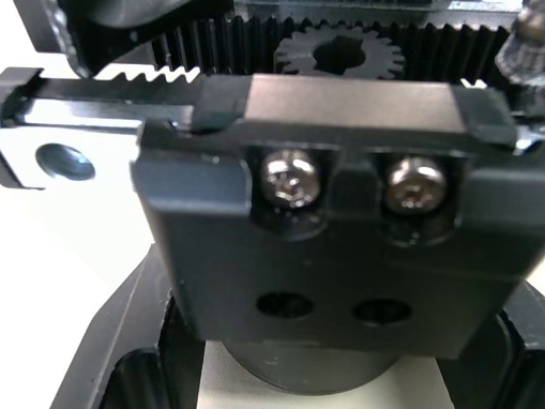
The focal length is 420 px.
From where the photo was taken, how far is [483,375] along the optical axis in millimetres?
64

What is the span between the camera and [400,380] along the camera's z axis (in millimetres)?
86

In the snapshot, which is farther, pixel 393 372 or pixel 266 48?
pixel 393 372

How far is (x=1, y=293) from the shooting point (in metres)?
0.098

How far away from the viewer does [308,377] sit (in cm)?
7.0

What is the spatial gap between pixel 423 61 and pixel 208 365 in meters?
0.072

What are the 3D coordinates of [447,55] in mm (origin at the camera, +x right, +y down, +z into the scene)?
(25, -22, 60)

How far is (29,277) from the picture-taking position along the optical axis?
100mm

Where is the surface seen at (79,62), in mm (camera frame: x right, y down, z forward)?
(-21, -15, 46)

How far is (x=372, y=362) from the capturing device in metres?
0.070

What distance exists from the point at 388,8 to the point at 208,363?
0.075 meters

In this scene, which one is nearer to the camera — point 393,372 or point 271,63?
point 271,63

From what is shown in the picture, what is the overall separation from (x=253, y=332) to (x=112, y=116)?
0.030 metres

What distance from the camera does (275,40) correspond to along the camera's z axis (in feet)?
0.200

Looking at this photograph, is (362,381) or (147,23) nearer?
(147,23)

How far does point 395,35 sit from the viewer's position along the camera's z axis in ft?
0.195

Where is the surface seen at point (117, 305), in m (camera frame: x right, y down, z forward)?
(-0.023, 0.015, 0.064)

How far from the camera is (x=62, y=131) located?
0.047 m

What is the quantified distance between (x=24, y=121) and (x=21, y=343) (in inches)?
2.52
